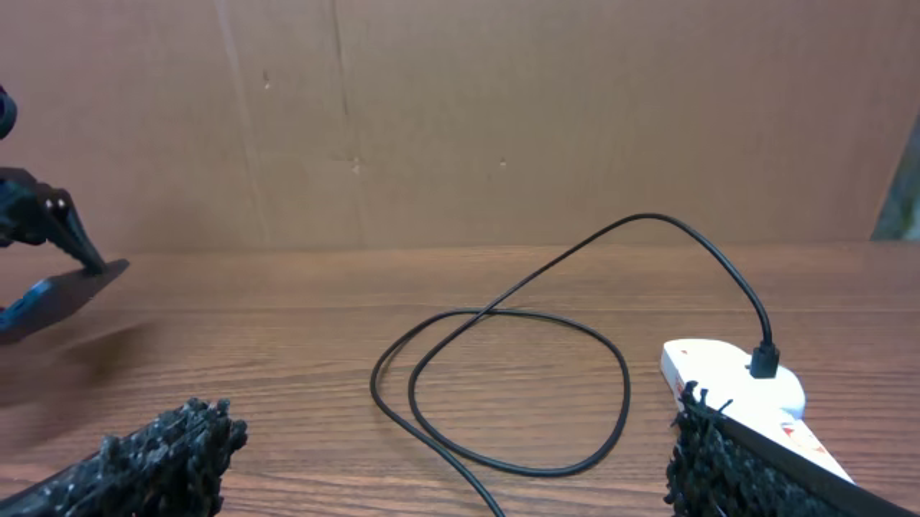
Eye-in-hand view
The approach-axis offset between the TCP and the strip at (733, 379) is 16.3 cm.
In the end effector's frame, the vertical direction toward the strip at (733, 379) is down.
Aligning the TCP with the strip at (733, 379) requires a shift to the right.
